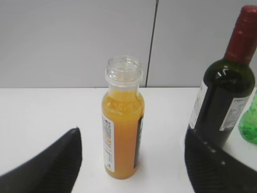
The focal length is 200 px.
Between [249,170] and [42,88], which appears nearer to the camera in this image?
[249,170]

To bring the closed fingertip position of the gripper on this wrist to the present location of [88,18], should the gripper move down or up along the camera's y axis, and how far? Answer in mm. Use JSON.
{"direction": "up", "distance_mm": 179}

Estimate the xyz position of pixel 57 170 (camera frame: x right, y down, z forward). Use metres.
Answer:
(-0.031, 0.035, 0.087)

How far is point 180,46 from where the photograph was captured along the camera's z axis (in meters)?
0.445

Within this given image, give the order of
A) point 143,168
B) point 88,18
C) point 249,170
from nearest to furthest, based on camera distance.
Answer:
point 249,170
point 143,168
point 88,18

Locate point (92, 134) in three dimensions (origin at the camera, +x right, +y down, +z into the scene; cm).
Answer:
(-7.1, 8.3, 37.4)

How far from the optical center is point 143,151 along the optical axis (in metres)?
0.345

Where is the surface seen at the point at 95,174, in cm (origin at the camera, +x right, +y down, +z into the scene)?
(-5.3, 12.9, 30.8)

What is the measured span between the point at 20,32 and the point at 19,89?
14.2 centimetres

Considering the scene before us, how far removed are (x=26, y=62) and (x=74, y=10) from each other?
165 mm

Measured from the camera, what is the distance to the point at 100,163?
1.060 feet

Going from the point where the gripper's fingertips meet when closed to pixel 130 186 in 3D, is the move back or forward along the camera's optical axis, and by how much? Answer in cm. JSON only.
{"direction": "forward", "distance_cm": 17.4}

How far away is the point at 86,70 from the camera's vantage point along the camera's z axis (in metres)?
0.474

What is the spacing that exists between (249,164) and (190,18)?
292 millimetres

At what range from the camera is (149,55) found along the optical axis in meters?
0.466

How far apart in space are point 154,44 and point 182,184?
0.285m

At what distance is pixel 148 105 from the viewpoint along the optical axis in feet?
1.453

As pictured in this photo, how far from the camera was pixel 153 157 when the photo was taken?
336 millimetres

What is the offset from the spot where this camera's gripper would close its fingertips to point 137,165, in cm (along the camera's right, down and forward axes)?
(0.9, 8.5, 19.1)

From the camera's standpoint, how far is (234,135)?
0.383 metres

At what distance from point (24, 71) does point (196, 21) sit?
39.8 centimetres

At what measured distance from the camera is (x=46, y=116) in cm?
40.9

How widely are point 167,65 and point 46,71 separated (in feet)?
0.948

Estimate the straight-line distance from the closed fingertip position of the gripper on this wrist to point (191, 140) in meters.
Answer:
0.034

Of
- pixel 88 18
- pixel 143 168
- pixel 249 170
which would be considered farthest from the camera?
pixel 88 18

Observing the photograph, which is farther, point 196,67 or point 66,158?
point 196,67
